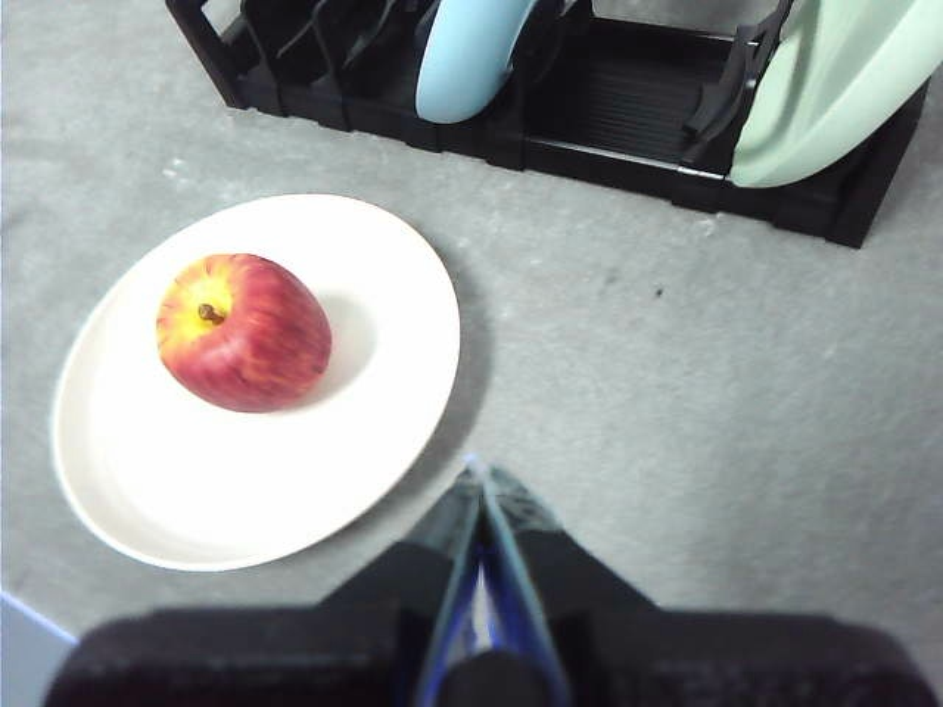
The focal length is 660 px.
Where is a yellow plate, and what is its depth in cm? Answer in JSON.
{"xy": [355, 427], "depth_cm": 31.7}
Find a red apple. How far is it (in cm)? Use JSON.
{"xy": [243, 332], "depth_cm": 27.8}
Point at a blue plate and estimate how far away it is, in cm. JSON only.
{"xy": [464, 61], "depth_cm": 29.0}
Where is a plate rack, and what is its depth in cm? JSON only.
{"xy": [619, 120], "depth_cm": 38.6}
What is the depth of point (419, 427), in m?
0.294
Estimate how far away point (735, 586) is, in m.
0.259
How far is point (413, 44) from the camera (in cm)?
44.5
